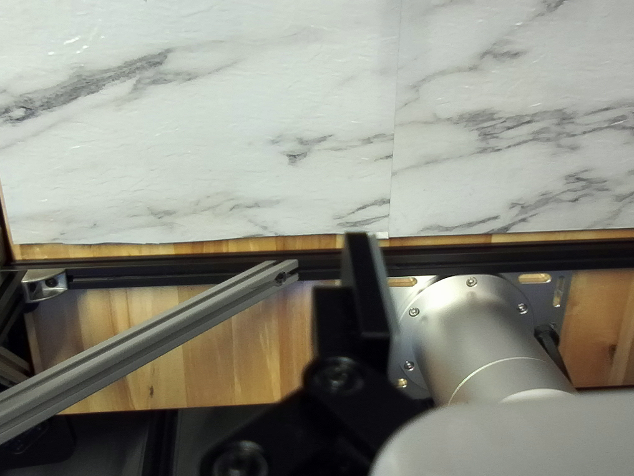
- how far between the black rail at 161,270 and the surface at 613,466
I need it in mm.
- 492 millimeters
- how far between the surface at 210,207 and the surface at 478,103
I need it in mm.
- 224 millimeters
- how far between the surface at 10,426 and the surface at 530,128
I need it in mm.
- 427 millimeters
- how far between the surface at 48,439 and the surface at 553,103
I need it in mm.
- 703 millimeters
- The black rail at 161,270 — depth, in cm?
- 53.6 centimeters
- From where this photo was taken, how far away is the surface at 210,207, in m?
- 0.523 meters
